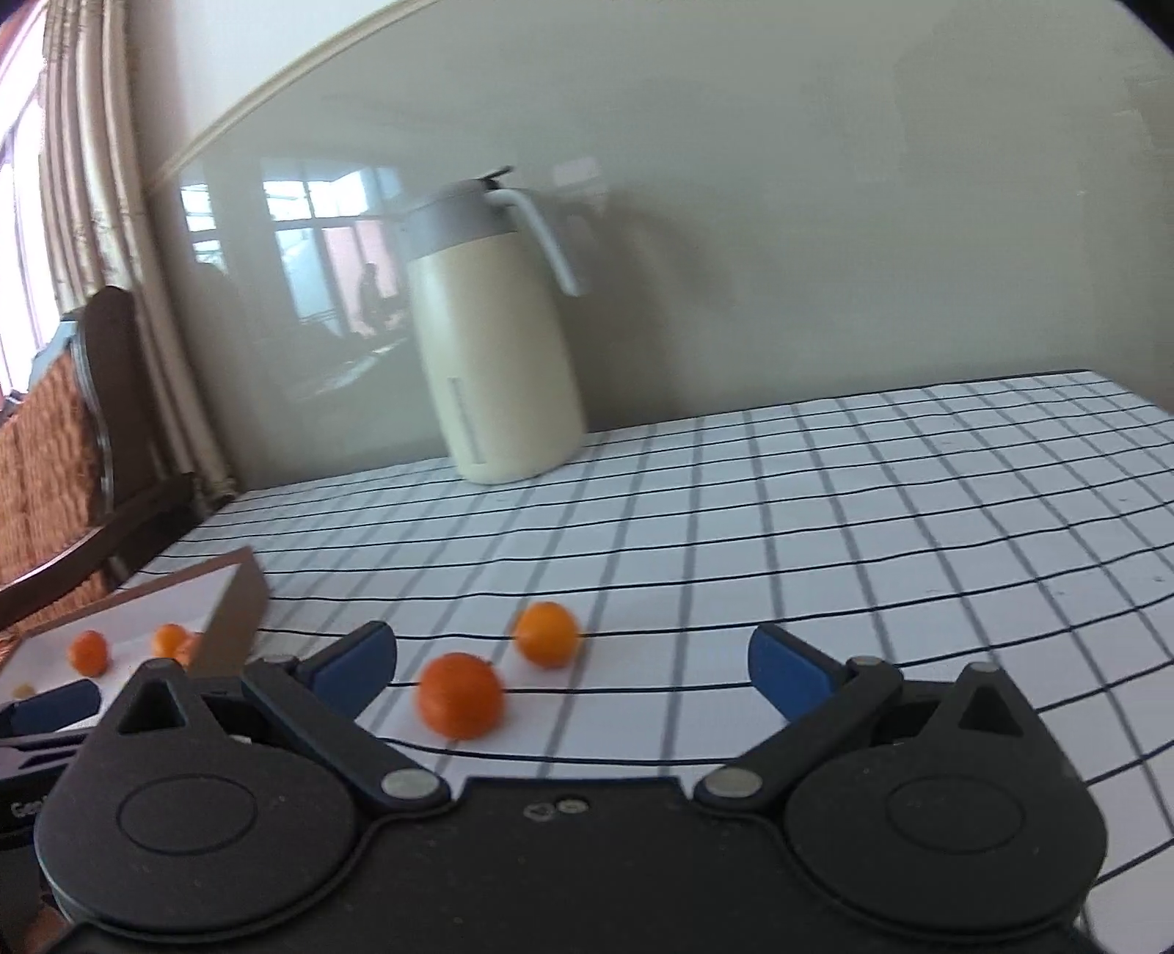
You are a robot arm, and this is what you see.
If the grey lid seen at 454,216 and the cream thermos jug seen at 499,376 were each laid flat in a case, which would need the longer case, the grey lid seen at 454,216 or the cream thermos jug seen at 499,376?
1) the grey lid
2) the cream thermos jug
2

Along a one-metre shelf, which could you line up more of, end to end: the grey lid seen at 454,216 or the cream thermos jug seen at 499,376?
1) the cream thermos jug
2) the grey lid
2

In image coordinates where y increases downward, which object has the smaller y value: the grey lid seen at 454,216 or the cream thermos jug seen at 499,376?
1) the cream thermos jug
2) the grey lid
2

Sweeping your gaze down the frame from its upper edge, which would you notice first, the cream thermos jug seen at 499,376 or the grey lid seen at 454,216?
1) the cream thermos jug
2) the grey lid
2

